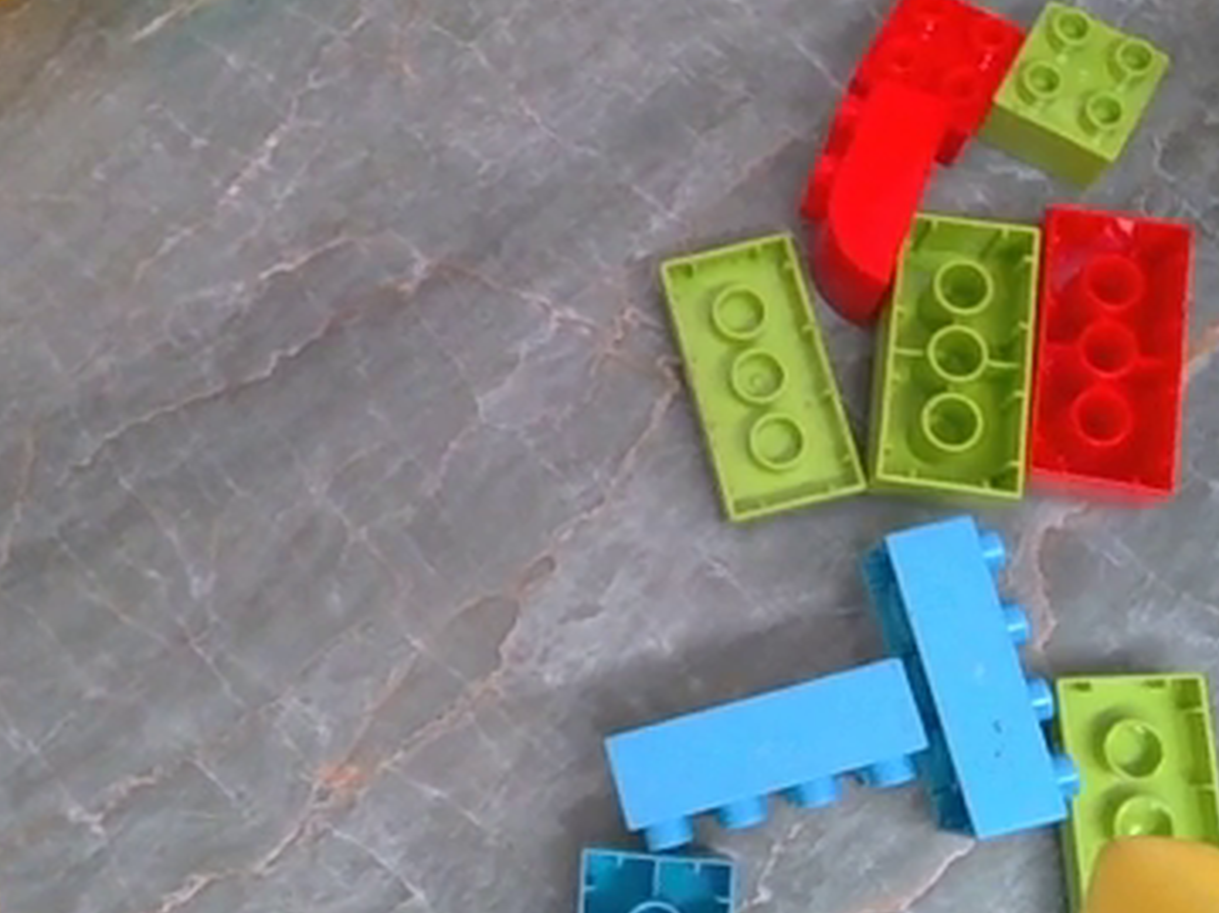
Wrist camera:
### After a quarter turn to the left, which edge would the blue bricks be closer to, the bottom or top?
top

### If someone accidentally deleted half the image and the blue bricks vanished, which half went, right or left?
right

